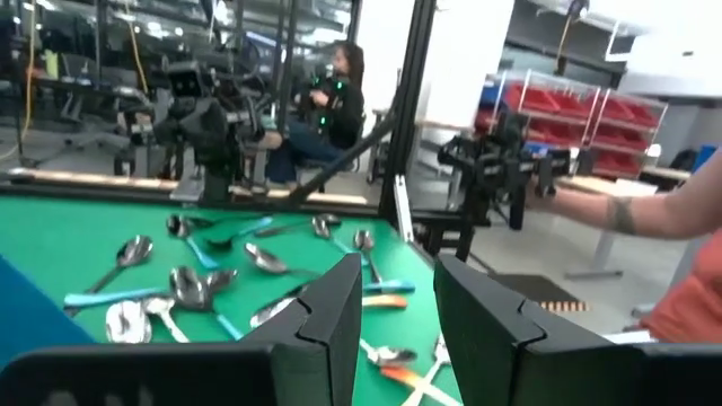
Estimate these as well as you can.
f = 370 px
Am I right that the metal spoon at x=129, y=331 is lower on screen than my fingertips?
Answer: yes
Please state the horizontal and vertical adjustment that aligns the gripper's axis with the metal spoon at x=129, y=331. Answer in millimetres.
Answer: left 232 millimetres and down 171 millimetres
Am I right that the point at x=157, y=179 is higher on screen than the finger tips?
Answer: yes
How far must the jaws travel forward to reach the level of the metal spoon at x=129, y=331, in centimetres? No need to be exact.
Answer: 18 centimetres
